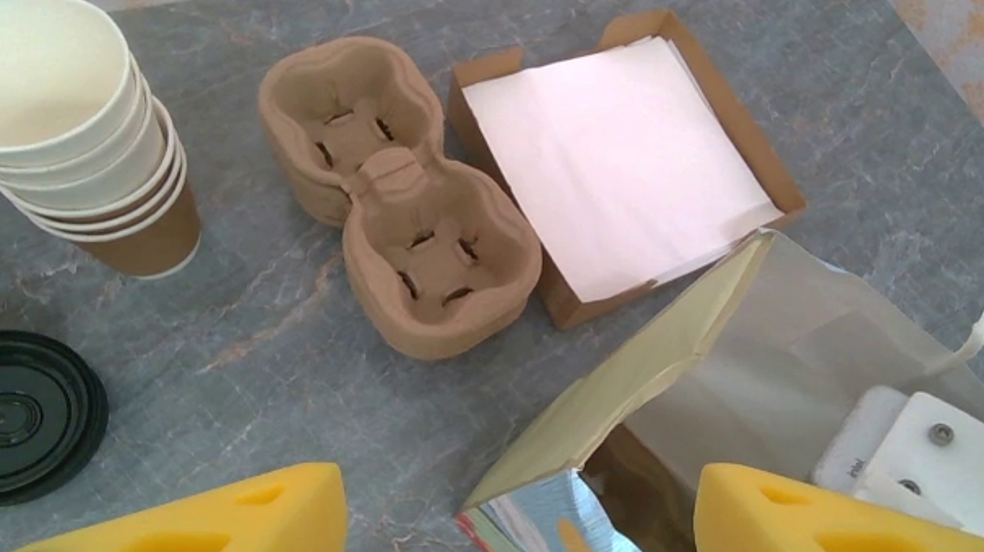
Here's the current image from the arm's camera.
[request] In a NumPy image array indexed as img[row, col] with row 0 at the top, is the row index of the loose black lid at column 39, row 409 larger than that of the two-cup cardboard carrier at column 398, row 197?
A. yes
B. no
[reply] A
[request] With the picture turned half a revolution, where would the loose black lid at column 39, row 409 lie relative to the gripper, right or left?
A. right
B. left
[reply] A
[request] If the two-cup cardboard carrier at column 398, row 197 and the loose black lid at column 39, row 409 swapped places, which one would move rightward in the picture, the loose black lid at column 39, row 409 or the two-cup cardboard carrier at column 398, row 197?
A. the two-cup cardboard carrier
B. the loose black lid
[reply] B
